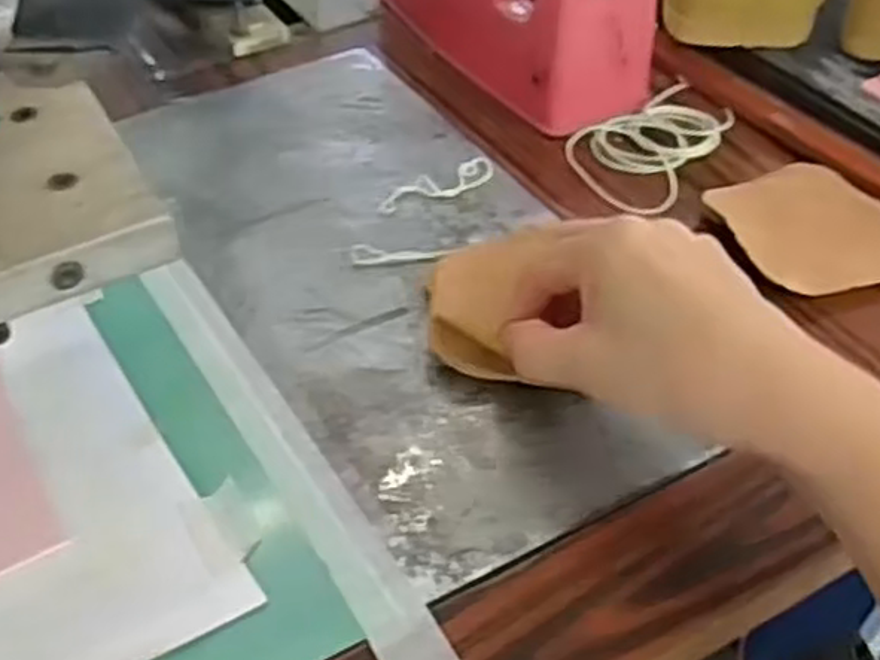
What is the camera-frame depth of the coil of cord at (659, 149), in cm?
54.3
